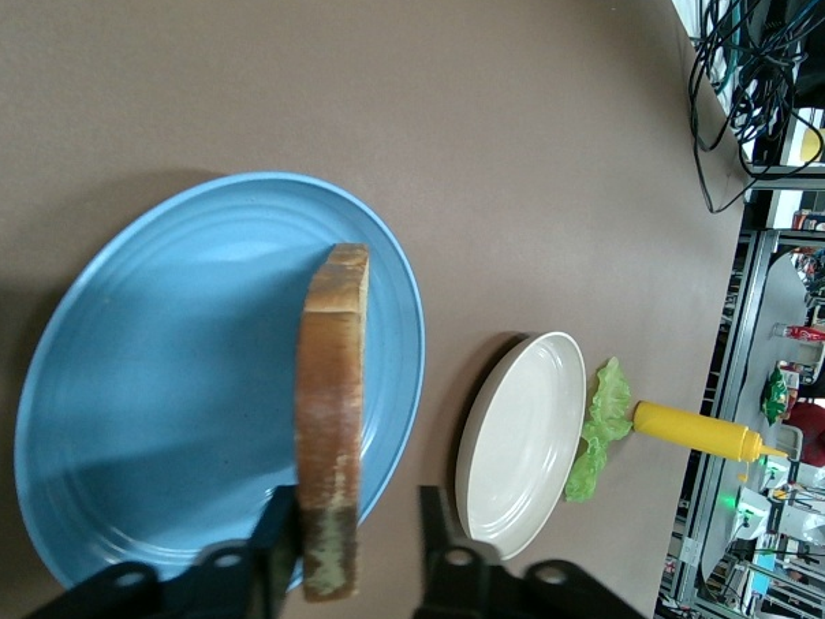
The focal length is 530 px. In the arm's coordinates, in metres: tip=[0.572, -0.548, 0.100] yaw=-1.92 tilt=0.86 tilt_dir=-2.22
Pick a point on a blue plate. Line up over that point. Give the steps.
Blue plate: at (156, 435)
Spot straight below the gripper: (197, 414)
Offset right in the image ≈ -0.019 m
Offset up in the image ≈ -0.001 m
Image right, in the arm's axes = (cos(yaw), sin(yaw)) = (cos(-1.92), sin(-1.92)) = (-0.342, -0.940)
Image up, in the arm's axes = (-sin(yaw), cos(yaw)) = (0.940, -0.342)
Move = offset right * image right + offset up * image up = -0.019 * (-0.342, -0.940) + (-0.001) * (0.940, -0.342) = (0.006, 0.018) m
Target = tip + move = (0.572, -0.548) + (0.006, 0.018) = (0.578, -0.530) m
Distance to move = sqrt(0.006^2 + 0.018^2) = 0.019 m
Lined up to begin with (within 0.02 m)? 0.019 < 0.02, so yes
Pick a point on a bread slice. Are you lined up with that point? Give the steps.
Bread slice: at (328, 394)
Spot straight below the gripper: (197, 414)
Offset right in the image ≈ -0.015 m (measured parallel to the ground, though from here the point appears right of the landing spot)
Offset up in the image ≈ 0.049 m
Image right, in the arm's axes = (cos(yaw), sin(yaw)) = (cos(-1.92), sin(-1.92)) = (-0.342, -0.940)
Image up, in the arm's axes = (-sin(yaw), cos(yaw)) = (0.940, -0.342)
Move = offset right * image right + offset up * image up = -0.015 * (-0.342, -0.940) + 0.049 * (0.940, -0.342) = (0.051, -0.003) m
Target = tip + move = (0.572, -0.548) + (0.051, -0.003) = (0.623, -0.551) m
Distance to move = sqrt(0.051^2 + (-0.003)^2) = 0.051 m
Lined up (within 0.02 m)? 0.051 >= 0.02, so no
